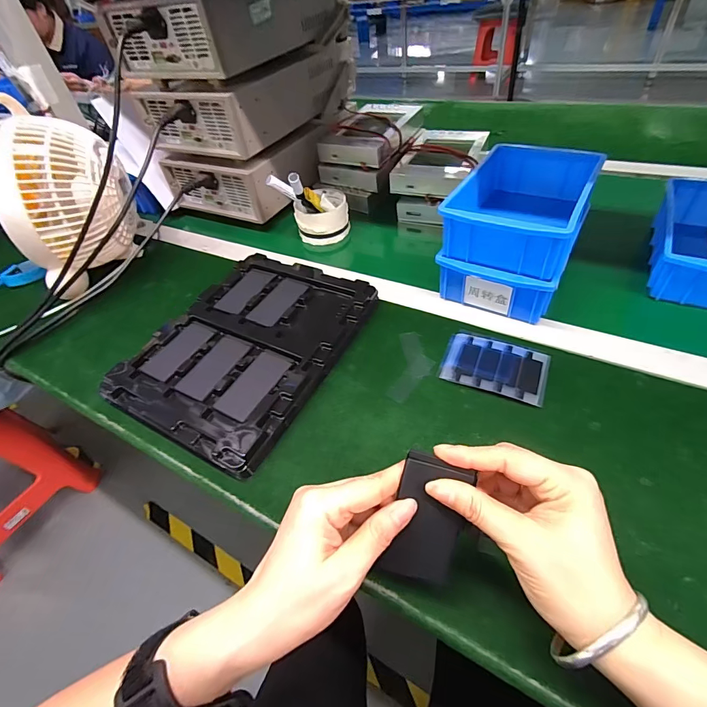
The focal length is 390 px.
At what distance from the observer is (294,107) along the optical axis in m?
0.652

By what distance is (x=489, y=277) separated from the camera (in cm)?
44.0

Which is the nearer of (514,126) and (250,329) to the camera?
(250,329)

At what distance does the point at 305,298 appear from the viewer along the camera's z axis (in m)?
0.510

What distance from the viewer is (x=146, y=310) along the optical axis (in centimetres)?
55.9

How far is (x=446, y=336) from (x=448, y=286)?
0.069 meters

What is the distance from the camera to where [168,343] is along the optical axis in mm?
473

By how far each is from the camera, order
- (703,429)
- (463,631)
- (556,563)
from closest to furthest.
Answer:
(556,563), (463,631), (703,429)

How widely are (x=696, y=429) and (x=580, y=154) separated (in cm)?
34.0

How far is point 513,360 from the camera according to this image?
421mm

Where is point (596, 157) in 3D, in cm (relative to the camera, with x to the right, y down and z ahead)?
(29.6, -24.0, 47.0)

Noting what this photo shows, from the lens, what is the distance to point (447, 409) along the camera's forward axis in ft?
1.296

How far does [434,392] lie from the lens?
0.410 meters

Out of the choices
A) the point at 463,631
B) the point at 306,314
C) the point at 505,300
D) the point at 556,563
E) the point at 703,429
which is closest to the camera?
the point at 556,563

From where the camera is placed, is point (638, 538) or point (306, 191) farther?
point (306, 191)

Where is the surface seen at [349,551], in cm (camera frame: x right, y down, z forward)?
(-0.3, 11.5, 23.3)

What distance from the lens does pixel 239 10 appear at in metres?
0.493

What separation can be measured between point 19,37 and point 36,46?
23mm

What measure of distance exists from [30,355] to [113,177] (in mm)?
279

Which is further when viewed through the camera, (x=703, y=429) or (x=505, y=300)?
(x=505, y=300)

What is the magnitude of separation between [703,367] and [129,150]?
902 mm

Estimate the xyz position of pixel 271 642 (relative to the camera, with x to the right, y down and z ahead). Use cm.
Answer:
(-4.4, 15.5, 21.8)

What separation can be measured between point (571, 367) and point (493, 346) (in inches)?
3.11
